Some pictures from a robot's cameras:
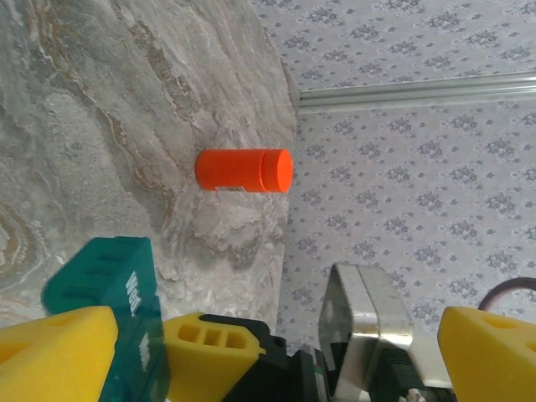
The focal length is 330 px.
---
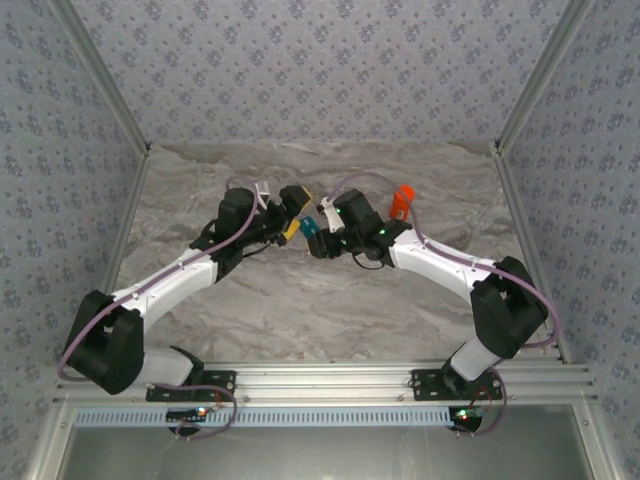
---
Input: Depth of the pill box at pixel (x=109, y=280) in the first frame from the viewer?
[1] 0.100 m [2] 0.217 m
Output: [1]
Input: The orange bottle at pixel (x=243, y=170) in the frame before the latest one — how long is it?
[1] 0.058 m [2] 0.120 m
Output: [2]
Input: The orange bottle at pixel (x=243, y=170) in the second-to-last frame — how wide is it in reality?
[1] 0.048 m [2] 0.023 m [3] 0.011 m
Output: [1]
